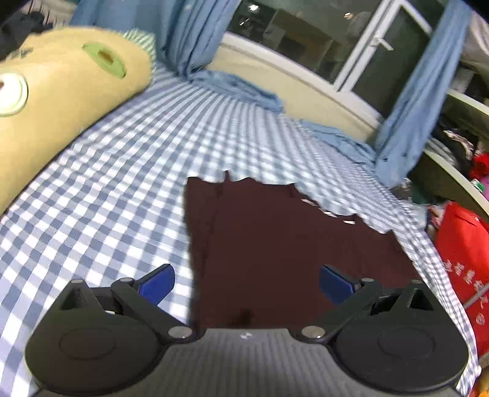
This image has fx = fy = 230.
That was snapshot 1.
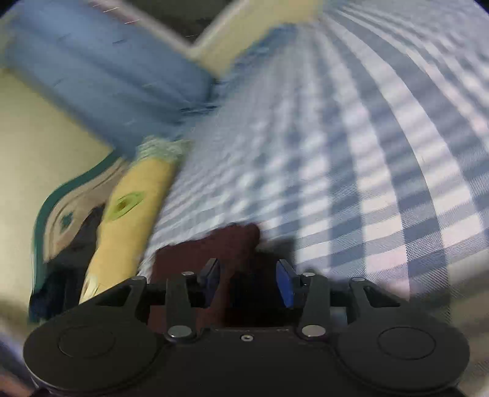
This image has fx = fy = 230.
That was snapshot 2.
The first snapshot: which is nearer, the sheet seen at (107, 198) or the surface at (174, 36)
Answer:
the sheet seen at (107, 198)
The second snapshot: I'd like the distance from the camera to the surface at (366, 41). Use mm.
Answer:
approximately 287 millimetres
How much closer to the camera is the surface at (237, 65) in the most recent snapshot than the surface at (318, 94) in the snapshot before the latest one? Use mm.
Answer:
248 millimetres
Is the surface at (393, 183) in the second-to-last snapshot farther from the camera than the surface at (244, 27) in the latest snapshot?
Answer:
yes
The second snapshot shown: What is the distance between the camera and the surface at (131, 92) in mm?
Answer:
approximately 1051 millimetres
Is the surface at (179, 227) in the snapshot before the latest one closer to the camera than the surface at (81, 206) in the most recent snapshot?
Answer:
yes
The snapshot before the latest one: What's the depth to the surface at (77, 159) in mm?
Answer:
approximately 268 millimetres
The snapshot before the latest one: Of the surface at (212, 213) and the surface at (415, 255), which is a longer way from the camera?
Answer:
the surface at (415, 255)
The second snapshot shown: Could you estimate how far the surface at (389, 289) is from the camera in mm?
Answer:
approximately 116 millimetres
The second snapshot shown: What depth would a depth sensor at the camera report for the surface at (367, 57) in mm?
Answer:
approximately 260 millimetres
